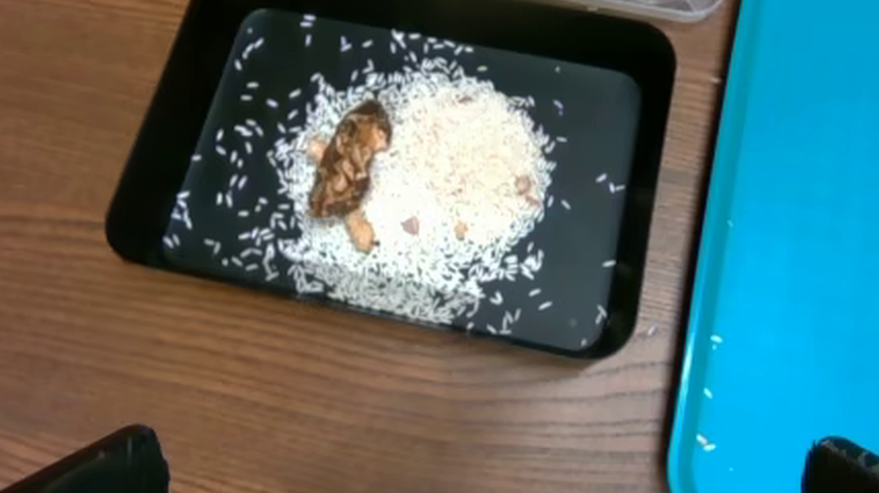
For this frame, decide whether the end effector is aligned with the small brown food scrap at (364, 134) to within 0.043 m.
No
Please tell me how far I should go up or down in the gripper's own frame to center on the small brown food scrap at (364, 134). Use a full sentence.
The gripper's vertical error to the small brown food scrap at (364, 134), expressed in its own frame, is 0.043 m down.
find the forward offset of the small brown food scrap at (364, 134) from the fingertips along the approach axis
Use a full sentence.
Only counting the approach direction, the small brown food scrap at (364, 134) is forward of the fingertip plane by 0.281 m.
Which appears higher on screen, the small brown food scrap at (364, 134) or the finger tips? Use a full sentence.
The small brown food scrap at (364, 134) is higher in the frame.
